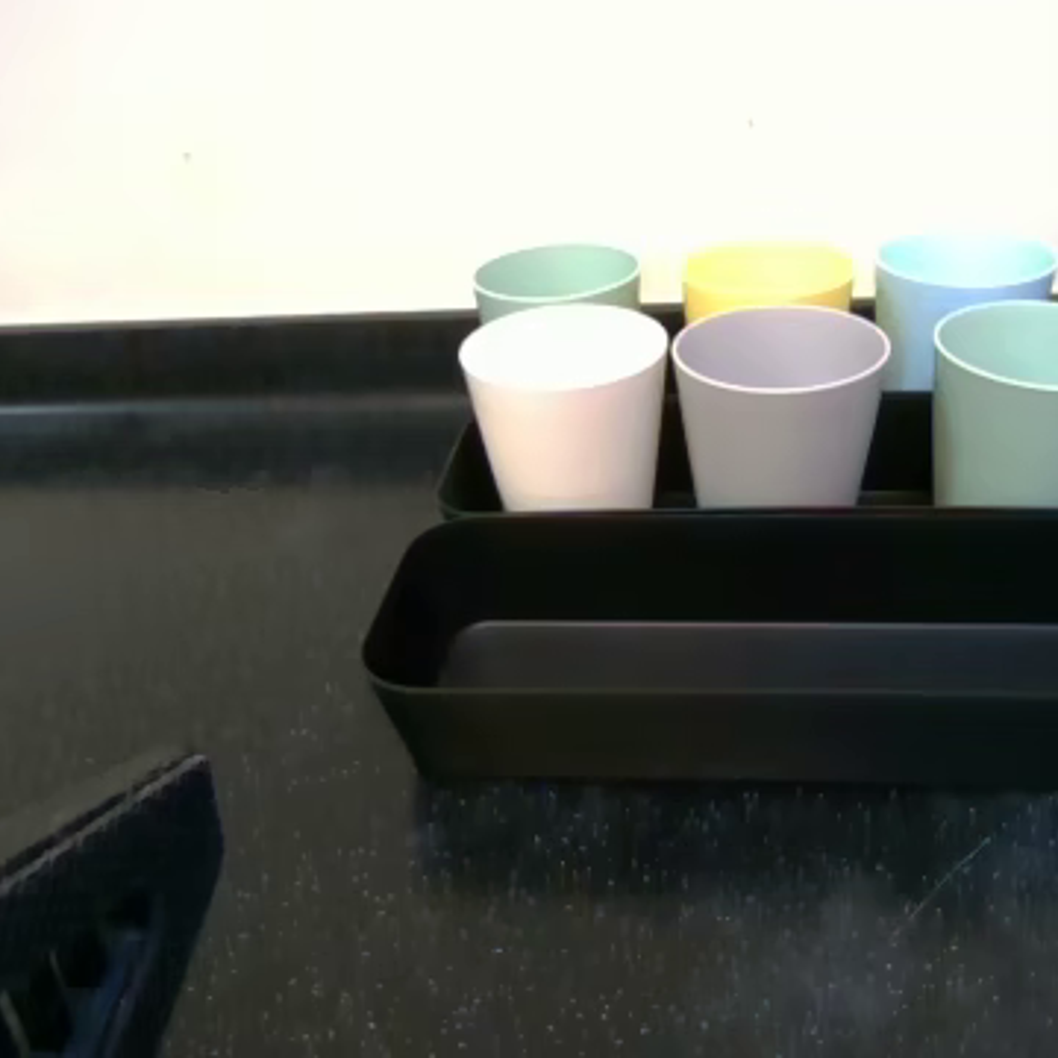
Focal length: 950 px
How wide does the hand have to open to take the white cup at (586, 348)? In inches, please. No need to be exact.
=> 3 inches
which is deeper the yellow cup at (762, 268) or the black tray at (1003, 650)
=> The yellow cup
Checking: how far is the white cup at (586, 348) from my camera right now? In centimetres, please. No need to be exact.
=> 38 centimetres
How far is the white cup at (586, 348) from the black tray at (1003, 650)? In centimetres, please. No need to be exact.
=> 19 centimetres
